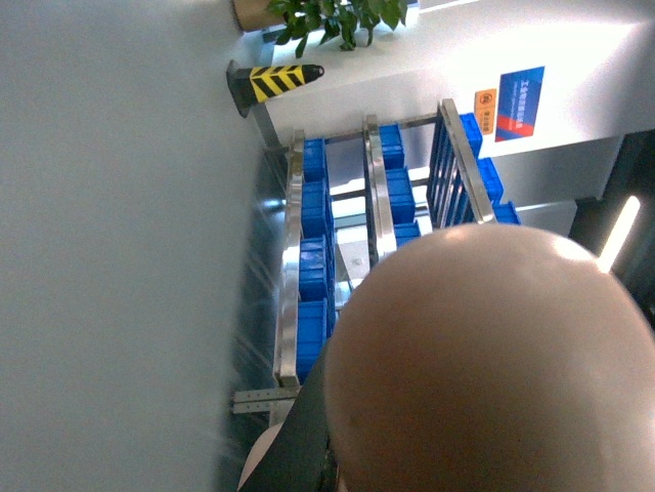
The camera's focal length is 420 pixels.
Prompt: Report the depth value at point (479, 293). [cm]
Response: 7.3 centimetres

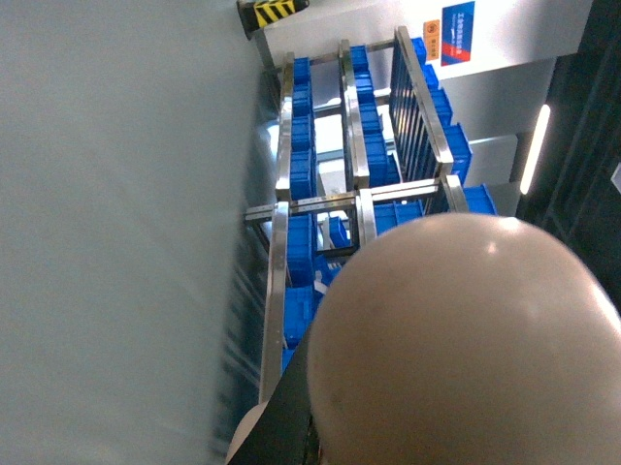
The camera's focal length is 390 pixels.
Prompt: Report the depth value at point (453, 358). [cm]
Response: 6.5 centimetres

